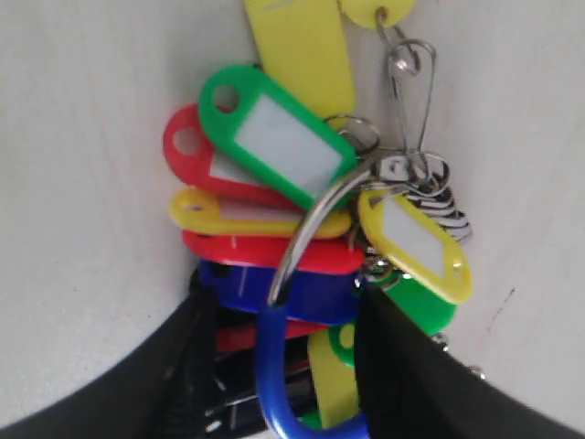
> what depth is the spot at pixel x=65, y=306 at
Depth: 4.8 inches.
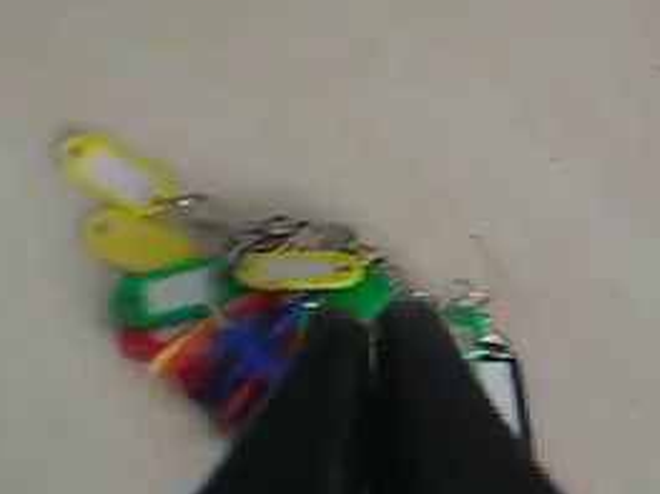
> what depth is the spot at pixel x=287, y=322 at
Depth: 18.1 inches.
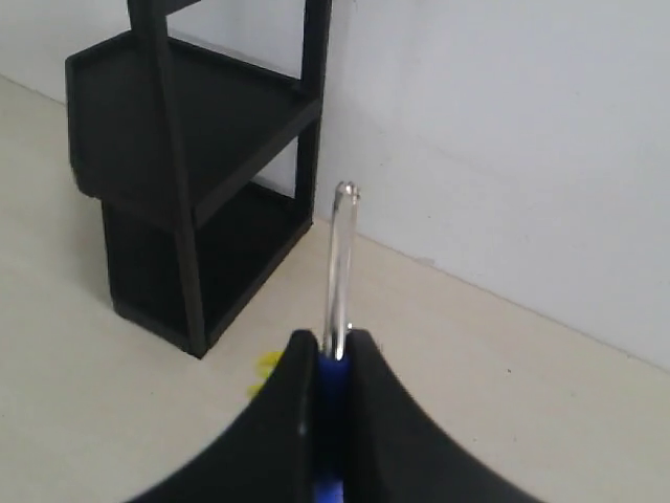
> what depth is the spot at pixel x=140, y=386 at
Depth: 18.1 inches.
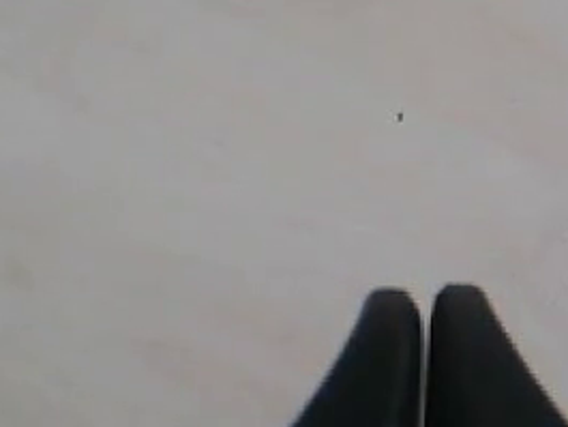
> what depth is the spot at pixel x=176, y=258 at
Depth: 13.4 inches.
